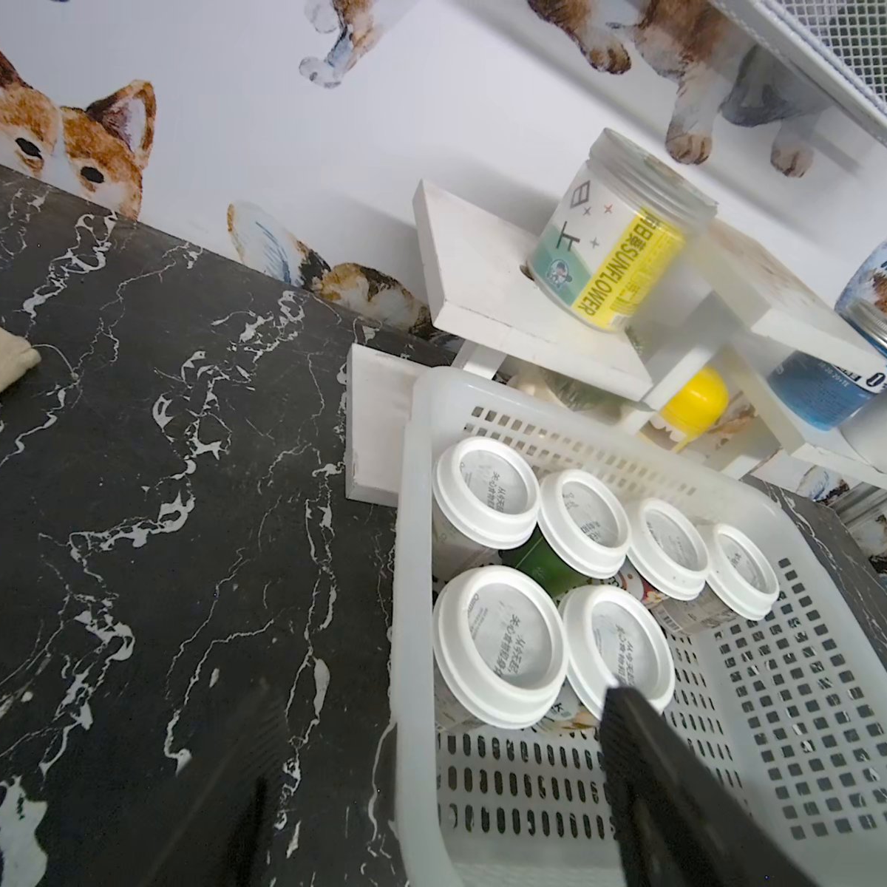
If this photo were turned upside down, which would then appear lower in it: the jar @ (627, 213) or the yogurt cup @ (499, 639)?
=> the jar
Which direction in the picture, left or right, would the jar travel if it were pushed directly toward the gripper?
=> left
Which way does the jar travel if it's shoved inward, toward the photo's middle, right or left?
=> left
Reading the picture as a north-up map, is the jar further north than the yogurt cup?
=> yes
